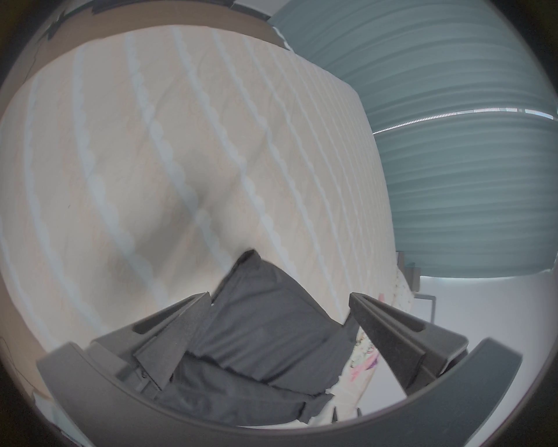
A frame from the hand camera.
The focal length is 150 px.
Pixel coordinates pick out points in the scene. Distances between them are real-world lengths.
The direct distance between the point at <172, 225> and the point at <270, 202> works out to 5.1 inches.
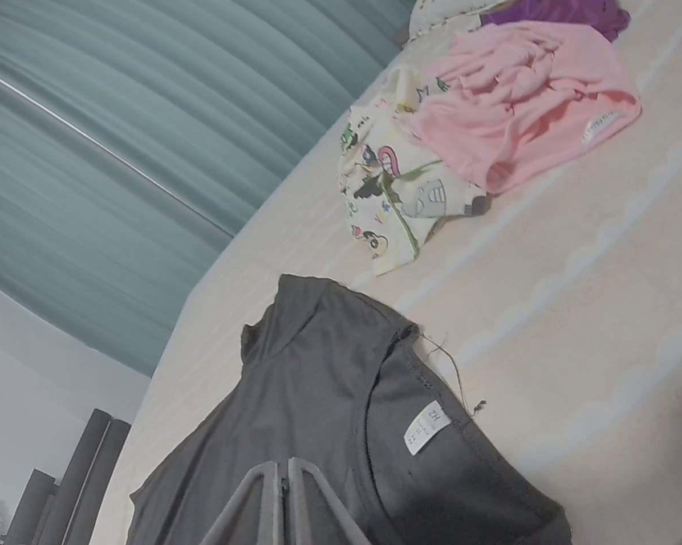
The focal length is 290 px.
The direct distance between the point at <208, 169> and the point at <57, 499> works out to 90.9 inches.
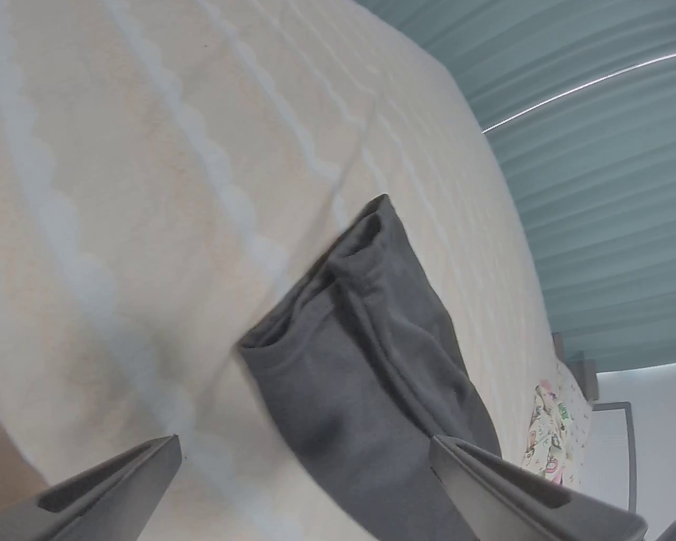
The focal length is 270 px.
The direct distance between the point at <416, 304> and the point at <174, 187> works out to 7.2 inches.
